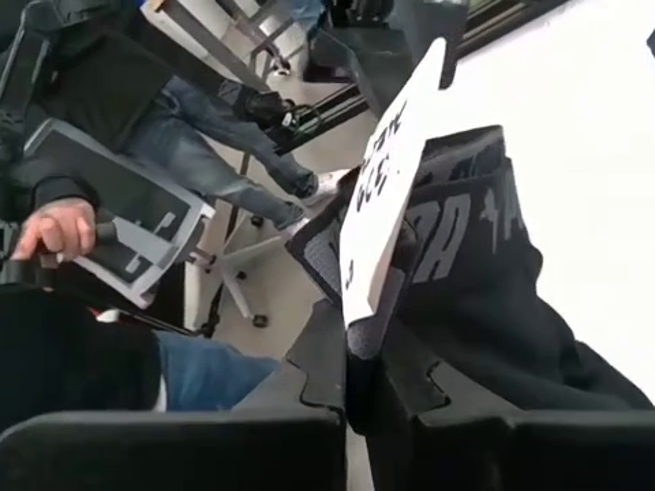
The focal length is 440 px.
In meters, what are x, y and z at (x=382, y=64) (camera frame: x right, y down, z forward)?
(0.029, -0.097, 0.238)

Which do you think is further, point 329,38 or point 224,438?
point 329,38

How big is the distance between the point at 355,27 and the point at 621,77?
1.310 feet

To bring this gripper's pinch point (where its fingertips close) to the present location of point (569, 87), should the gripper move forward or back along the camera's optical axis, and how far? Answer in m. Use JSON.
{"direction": "forward", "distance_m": 0.423}

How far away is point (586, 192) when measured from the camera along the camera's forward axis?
0.46 metres

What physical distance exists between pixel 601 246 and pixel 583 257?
0.02 meters

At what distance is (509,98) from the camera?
1.908ft

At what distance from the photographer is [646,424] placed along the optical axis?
36 millimetres

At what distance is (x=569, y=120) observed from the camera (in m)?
0.51

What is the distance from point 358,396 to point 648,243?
0.42m

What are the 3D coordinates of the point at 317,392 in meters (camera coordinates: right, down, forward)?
(-0.002, 0.021, 0.062)

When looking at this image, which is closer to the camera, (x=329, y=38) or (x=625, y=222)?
(x=329, y=38)

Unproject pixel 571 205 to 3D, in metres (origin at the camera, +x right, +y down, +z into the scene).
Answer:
(0.248, -0.041, 0.463)

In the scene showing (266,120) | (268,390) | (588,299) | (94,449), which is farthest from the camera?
(266,120)

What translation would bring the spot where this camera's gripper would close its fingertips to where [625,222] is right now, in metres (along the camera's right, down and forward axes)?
(0.272, -0.040, 0.313)

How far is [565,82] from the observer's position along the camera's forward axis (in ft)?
1.77

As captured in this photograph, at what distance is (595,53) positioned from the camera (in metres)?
0.53

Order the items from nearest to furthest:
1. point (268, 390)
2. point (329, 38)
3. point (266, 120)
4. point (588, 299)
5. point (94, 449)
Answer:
point (94, 449) < point (268, 390) < point (329, 38) < point (588, 299) < point (266, 120)

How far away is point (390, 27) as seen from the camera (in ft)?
0.82

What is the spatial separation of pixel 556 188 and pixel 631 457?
50.3 cm

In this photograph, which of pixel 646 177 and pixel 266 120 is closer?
pixel 646 177

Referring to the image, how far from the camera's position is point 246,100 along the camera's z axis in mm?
770

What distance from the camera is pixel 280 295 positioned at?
1.96 metres

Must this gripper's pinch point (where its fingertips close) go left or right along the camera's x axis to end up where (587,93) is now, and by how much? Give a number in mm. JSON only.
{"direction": "right", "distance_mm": 289}

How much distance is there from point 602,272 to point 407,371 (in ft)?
1.37

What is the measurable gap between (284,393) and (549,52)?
648 millimetres

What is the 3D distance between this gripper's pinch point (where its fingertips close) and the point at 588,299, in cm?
38.0
